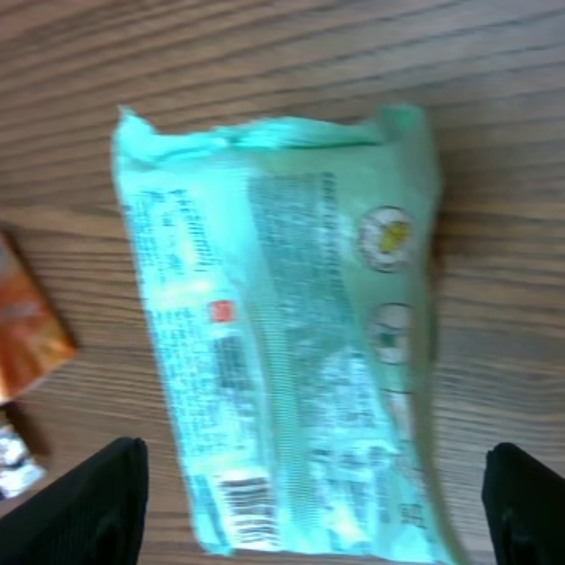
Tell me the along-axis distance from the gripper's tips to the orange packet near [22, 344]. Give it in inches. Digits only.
5.3

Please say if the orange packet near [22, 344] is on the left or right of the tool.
left

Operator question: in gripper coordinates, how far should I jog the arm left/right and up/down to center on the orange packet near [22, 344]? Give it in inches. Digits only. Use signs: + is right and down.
[-5.6, 2.3]

